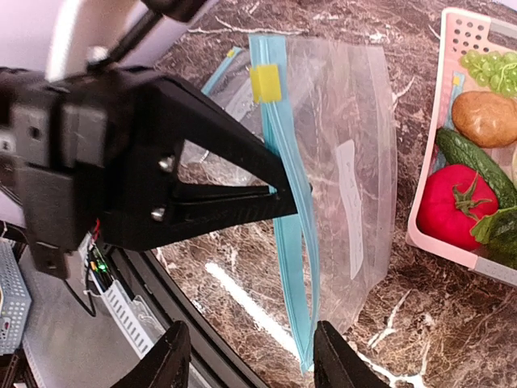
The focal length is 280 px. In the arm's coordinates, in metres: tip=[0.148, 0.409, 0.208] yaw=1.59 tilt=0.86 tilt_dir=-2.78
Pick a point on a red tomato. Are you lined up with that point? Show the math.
Red tomato: at (458, 197)
Spot straight below the gripper: (323, 305)
Gap right in the picture ≈ 0.135 m
Gap up in the picture ≈ 0.077 m
Picture right, in the arm's axes = (cos(yaw), sin(yaw)) = (cos(1.59), sin(1.59)) = (-0.019, 1.000)
Picture up, in the arm's axes = (-sin(yaw), cos(yaw)) = (-1.000, -0.019)
Move = gap right × picture right + gap up × picture up = 0.135 × (-0.019, 1.000) + 0.077 × (-1.000, -0.019) = (-0.080, 0.134) m
New position = tip + move = (0.148, 0.409) + (-0.080, 0.134) = (0.068, 0.543) m
Distance to move = √((-0.080)² + 0.134²) = 0.156 m
Lined up (within 0.02 m)? 0.156 ≥ 0.02, so no
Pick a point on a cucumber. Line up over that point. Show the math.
Cucumber: at (460, 151)
Spot straight below the gripper: (323, 305)
Gap right in the picture ≈ 0.166 m
Gap up in the picture ≈ 0.134 m
Picture right, in the arm's axes = (cos(yaw), sin(yaw)) = (cos(1.59), sin(1.59)) = (-0.019, 1.000)
Picture up, in the arm's axes = (-sin(yaw), cos(yaw)) = (-1.000, -0.019)
Move = gap right × picture right + gap up × picture up = 0.166 × (-0.019, 1.000) + 0.134 × (-1.000, -0.019) = (-0.137, 0.163) m
New position = tip + move = (0.148, 0.409) + (-0.137, 0.163) = (0.011, 0.572) m
Distance to move = √((-0.137)² + 0.163²) = 0.213 m
Lined up to begin with (within 0.02 m)? 0.213 ≥ 0.02, so no
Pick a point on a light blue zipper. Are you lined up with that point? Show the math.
Light blue zipper: at (268, 50)
Spot straight below the gripper: (323, 305)
Gap right in the picture ≈ 0.020 m (as if seen from straight overhead; perspective puts the point's pixel left of the landing spot)
Gap up in the picture ≈ 0.100 m
Picture right, in the arm's axes = (cos(yaw), sin(yaw)) = (cos(1.59), sin(1.59)) = (-0.019, 1.000)
Picture up, in the arm's axes = (-sin(yaw), cos(yaw)) = (-1.000, -0.019)
Move = gap right × picture right + gap up × picture up = 0.020 × (-0.019, 1.000) + 0.100 × (-1.000, -0.019) = (-0.100, 0.018) m
New position = tip + move = (0.148, 0.409) + (-0.100, 0.018) = (0.048, 0.427) m
Distance to move = √((-0.100)² + 0.018²) = 0.102 m
Lined up (within 0.02 m)? 0.102 ≥ 0.02, so no
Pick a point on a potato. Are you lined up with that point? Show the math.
Potato: at (483, 115)
Spot straight below the gripper: (323, 305)
Gap right in the picture ≈ 0.198 m
Gap up in the picture ≈ 0.161 m
Picture right, in the arm's axes = (cos(yaw), sin(yaw)) = (cos(1.59), sin(1.59)) = (-0.019, 1.000)
Picture up, in the arm's axes = (-sin(yaw), cos(yaw)) = (-1.000, -0.019)
Move = gap right × picture right + gap up × picture up = 0.198 × (-0.019, 1.000) + 0.161 × (-1.000, -0.019) = (-0.165, 0.195) m
New position = tip + move = (0.148, 0.409) + (-0.165, 0.195) = (-0.017, 0.604) m
Distance to move = √((-0.165)² + 0.195²) = 0.255 m
Lined up (within 0.02 m)? 0.255 ≥ 0.02, so no
